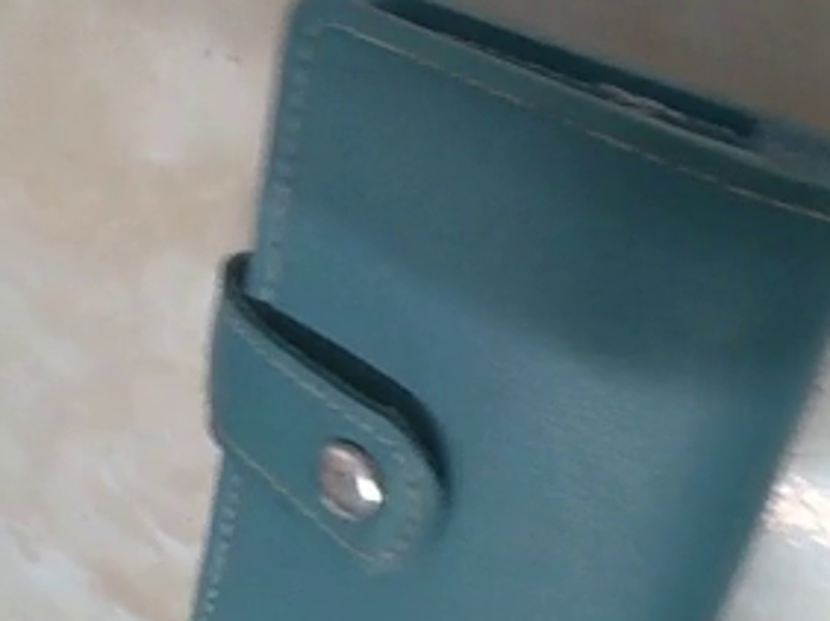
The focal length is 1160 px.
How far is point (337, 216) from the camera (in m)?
0.137
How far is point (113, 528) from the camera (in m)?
0.198
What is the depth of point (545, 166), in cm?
12.1
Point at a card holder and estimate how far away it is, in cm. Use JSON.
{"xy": [534, 301], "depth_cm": 12.5}
